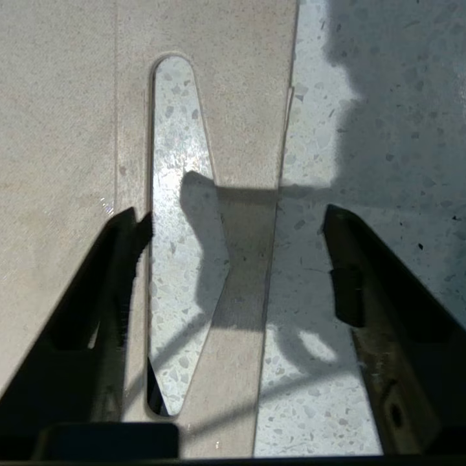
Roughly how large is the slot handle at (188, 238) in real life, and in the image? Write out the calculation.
Physical span ≈ 13.0 cm
Edge pixels: (187, 389), (191, 69)
Span in the image = √((191 − 187)² + (389 − 69)²) = 320 px
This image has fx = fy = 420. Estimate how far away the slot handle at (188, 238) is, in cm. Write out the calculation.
Distance from the camera = focal length × physical span / span in the image = 420 × 13.0 / 320 = 17.1 cm
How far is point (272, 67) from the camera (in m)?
0.145
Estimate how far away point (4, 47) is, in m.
0.159
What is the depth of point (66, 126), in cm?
16.1
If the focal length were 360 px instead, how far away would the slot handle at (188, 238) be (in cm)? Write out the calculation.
Distance from the camera = focal length × physical span / span in the image = 360 × 13.0 / 320 = 14.6 cm
